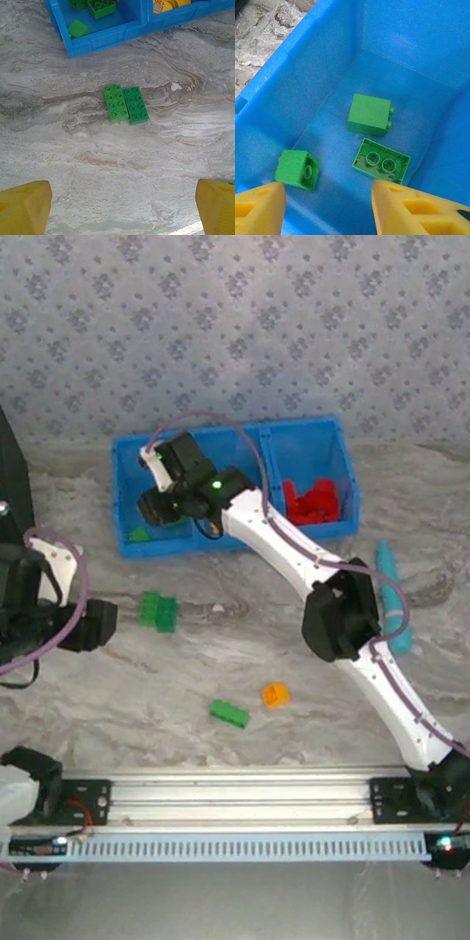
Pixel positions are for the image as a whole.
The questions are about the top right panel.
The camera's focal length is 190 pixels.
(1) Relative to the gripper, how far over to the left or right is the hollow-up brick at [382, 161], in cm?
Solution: It's 5.5 cm to the right.
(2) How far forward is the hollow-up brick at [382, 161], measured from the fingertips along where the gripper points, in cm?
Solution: 8.6 cm in the pointing direction.
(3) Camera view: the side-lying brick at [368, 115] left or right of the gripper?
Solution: The answer is right.
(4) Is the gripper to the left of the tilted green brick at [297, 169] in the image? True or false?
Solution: False
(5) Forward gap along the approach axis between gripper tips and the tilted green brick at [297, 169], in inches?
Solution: Approximately 2.8 in.
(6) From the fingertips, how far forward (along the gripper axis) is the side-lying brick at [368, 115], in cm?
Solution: Around 10.4 cm forward.
